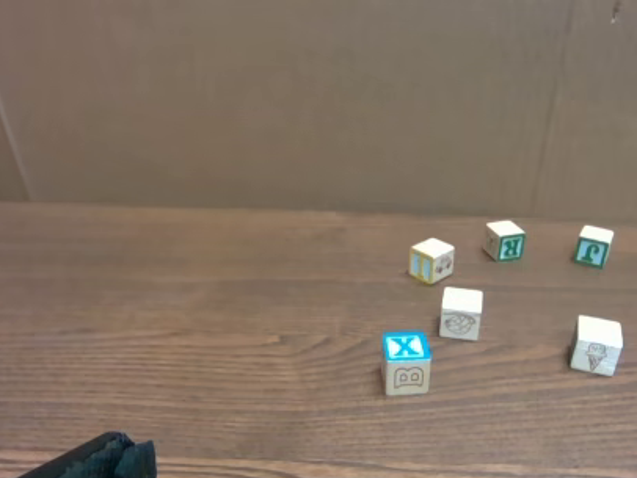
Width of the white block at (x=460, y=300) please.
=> 3.0 centimeters
